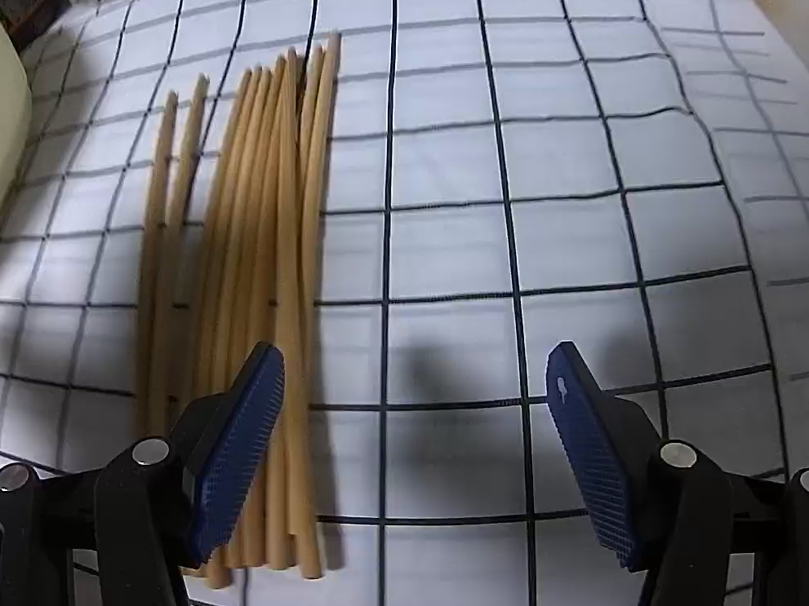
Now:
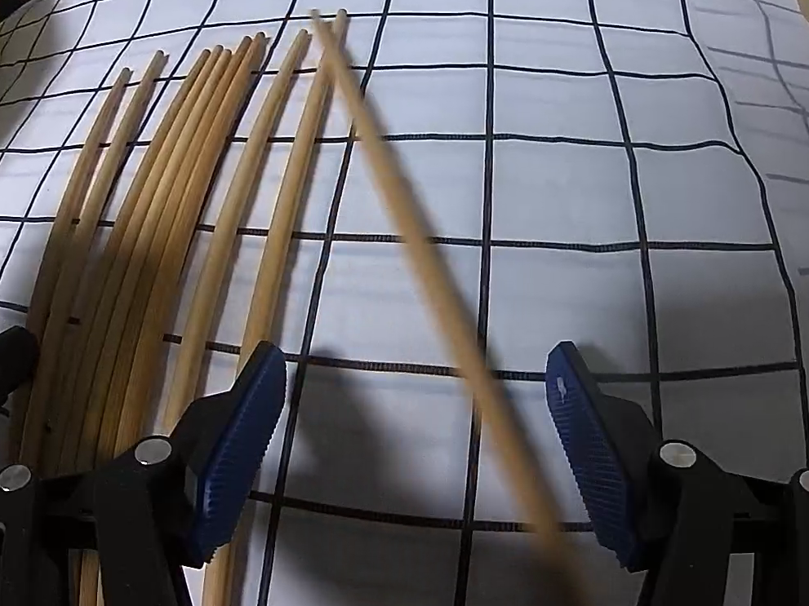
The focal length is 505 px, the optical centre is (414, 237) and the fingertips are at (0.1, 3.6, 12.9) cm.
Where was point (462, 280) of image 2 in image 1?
[490, 232]
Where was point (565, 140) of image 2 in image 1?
[554, 119]
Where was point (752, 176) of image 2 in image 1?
[702, 132]
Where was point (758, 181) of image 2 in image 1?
[707, 135]
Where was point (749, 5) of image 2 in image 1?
out of view
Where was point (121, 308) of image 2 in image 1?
[227, 289]
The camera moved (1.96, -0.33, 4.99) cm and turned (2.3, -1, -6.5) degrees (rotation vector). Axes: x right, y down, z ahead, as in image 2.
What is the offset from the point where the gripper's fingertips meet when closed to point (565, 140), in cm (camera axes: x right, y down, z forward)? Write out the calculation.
Same point in image 1: (554, 119)
Lens distortion: too large to triangulate
Depth ≈ 16.1 cm
Right of the camera ≈ 5.0 cm
Down from the camera ≈ -3.2 cm
Offset = (right, down, depth) - fingertips = (5.0, -3.2, 16.1) - (0.1, 3.6, 12.9) = (4.9, -6.8, 3.2) cm
Would the fingertips close on that exact spot? no
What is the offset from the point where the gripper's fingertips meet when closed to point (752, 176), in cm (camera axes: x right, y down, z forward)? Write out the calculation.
Same point in image 1: (702, 132)
Lens distortion: too large to triangulate
Depth ≈ 14.3 cm
Right of the camera ≈ 11.5 cm
Down from the camera ≈ -2.1 cm
Offset = (right, down, depth) - fingertips = (11.5, -2.1, 14.3) - (0.1, 3.6, 12.9) = (11.4, -5.7, 1.4) cm
Would the fingertips close on that exact spot? no
